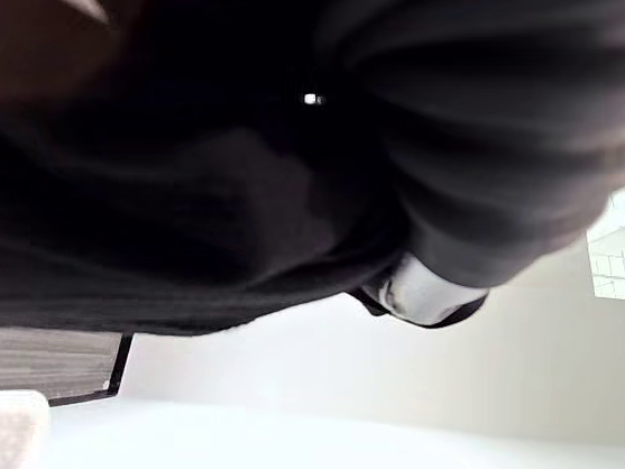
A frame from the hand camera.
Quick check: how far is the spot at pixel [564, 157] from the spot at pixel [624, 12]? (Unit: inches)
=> roughly 0.7 in
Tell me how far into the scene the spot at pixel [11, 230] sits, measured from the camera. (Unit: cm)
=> roughly 4.7 cm
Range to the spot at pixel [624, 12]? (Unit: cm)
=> roughly 3.8 cm
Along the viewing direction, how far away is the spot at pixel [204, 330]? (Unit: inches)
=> roughly 3.5 in
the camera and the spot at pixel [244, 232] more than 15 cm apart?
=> no
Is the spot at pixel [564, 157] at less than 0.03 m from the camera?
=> no
